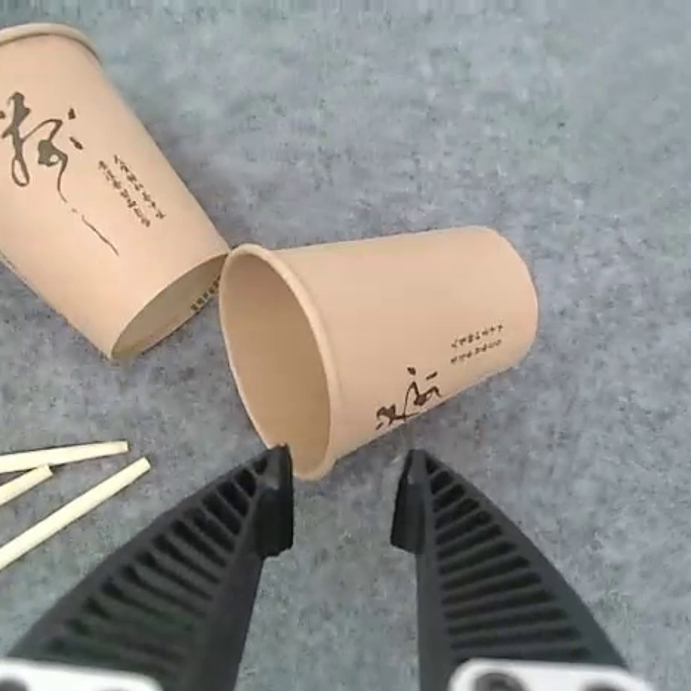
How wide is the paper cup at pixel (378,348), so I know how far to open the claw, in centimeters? I'd estimate 6 centimeters.
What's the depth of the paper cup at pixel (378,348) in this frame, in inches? Estimated at 7 inches.
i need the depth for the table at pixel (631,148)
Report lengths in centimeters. Approximately 32 centimeters.
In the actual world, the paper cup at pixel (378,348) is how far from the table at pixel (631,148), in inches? Best guess: 8 inches.
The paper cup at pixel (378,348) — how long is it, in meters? I'd guess 0.10 meters.
